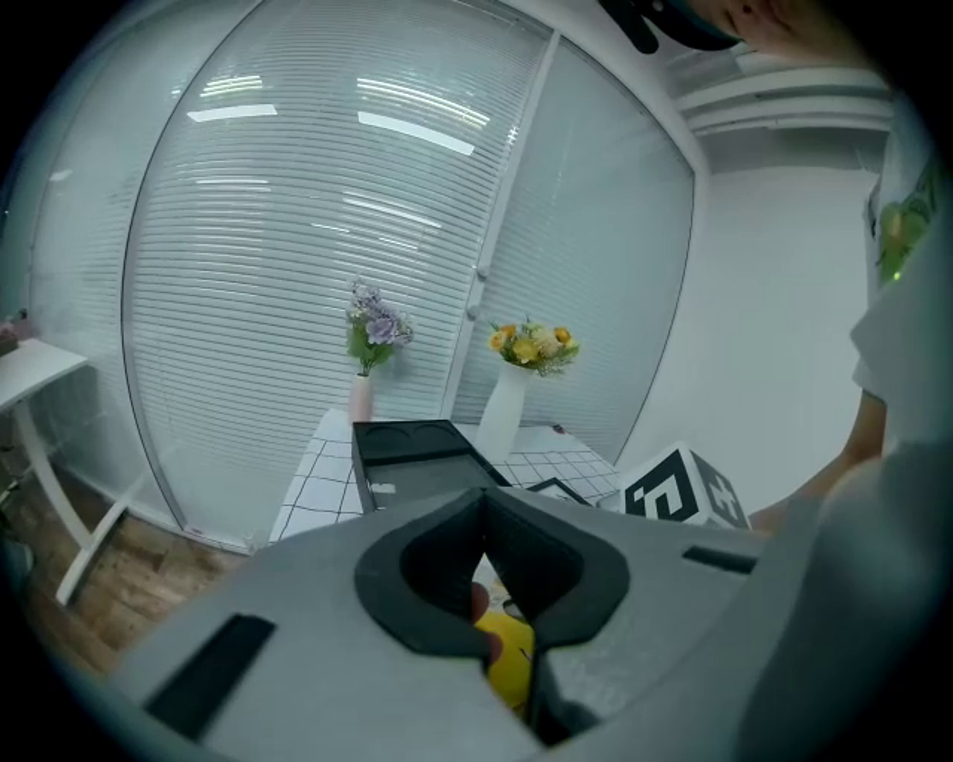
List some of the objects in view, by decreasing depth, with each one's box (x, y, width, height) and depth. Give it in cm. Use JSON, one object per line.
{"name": "white vase", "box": [475, 362, 58, 101], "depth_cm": 51.2}
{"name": "pink vase", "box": [348, 375, 24, 48], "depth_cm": 49.0}
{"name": "yellow flower bouquet", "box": [488, 318, 93, 59], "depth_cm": 46.1}
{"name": "yellow object", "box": [512, 338, 26, 25], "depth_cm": 45.9}
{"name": "purple flower bouquet", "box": [347, 280, 67, 97], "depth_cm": 39.4}
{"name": "black plastic tray", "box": [351, 420, 158, 93], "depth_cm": 37.5}

